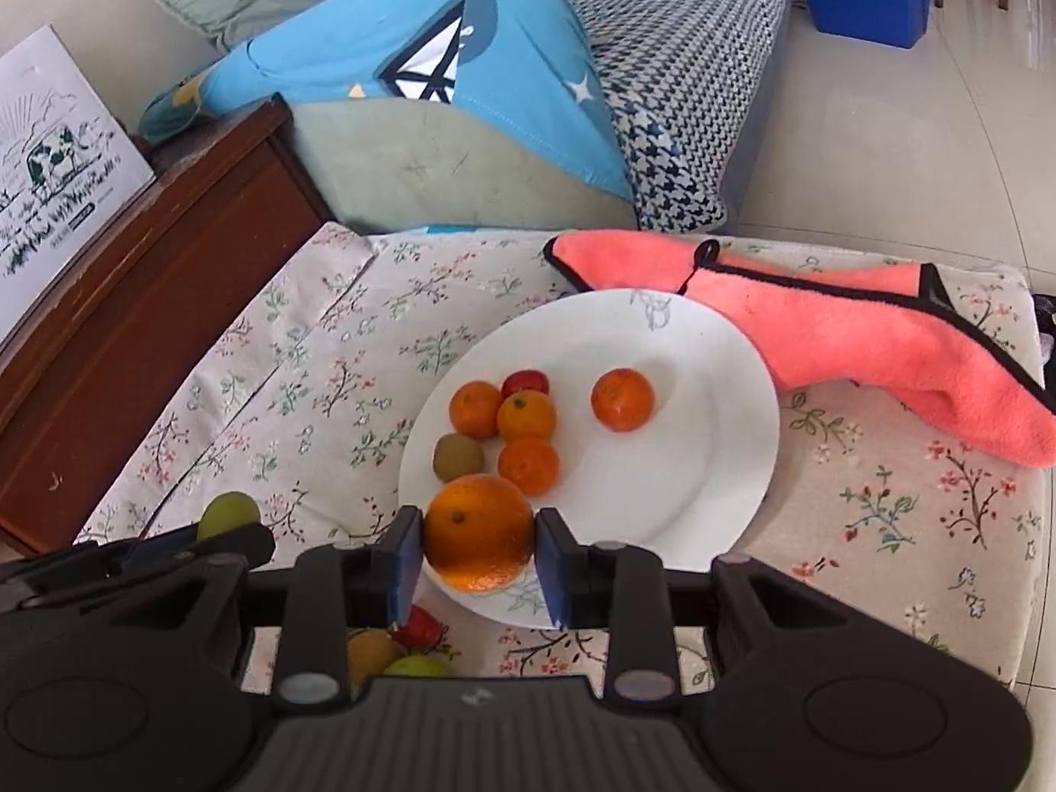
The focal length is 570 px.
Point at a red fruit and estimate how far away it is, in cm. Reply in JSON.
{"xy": [526, 383], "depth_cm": 31.4}
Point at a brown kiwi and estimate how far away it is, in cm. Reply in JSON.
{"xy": [459, 458], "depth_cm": 29.5}
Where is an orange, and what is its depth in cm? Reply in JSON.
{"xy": [480, 532], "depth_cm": 12.9}
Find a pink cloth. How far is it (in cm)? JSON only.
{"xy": [867, 339], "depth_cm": 22.1}
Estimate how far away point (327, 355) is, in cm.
45.2
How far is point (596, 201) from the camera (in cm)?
42.5
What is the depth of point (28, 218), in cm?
36.1
